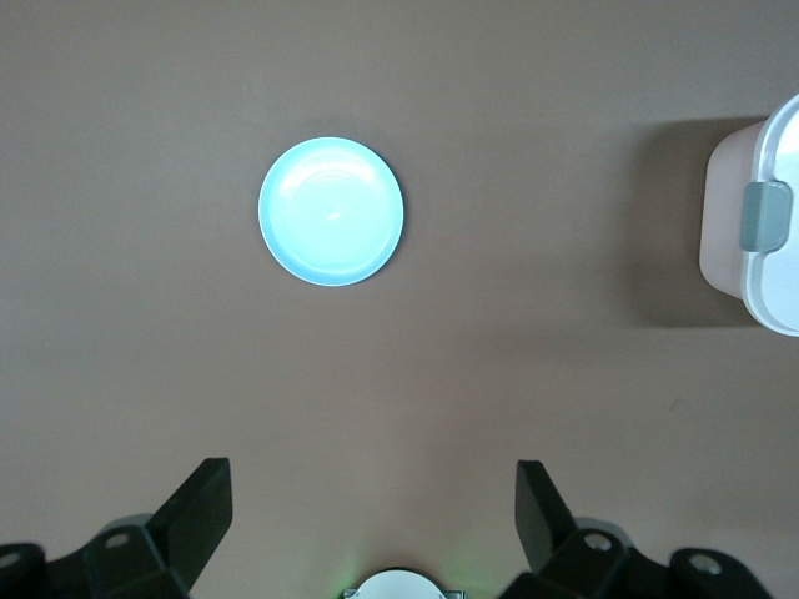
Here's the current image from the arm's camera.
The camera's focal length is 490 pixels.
Q: Tell me the distance from the camera to the blue plate at (331,199). Answer in millimeters. Return JSON.
A: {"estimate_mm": 619}
Q: Does a 300 millimeters opening suffice to grasp the blue plate at (331,199) across its width? Return JSON.
A: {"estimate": true}
